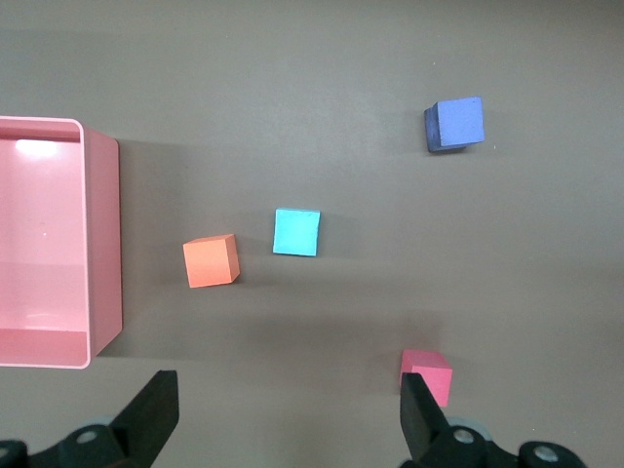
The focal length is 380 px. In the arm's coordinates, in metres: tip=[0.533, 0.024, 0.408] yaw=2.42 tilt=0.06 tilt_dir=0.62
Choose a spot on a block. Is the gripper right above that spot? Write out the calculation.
Block: pixel (211, 257)
Going straight down, the gripper lands at: (311, 246)
Gap right in the picture ≈ -0.136 m
Gap up in the picture ≈ -0.013 m
Picture right, in the arm's axes = (cos(yaw), sin(yaw)) = (cos(2.42), sin(2.42)) = (-0.751, 0.661)
Picture up, in the arm's axes = (-sin(yaw), cos(yaw)) = (-0.661, -0.751)
Move = gap right × picture right + gap up × picture up = -0.136 × (-0.751, 0.661) + (-0.013) × (-0.661, -0.751) = (0.111, -0.080) m
Target = tip + move = (0.533, 0.024) + (0.111, -0.080) = (0.644, -0.056) m
Length of the move = √(0.111² + (-0.080)²) = 0.137 m
Lined up (within 0.02 m)? 0.137 ≥ 0.02, so no
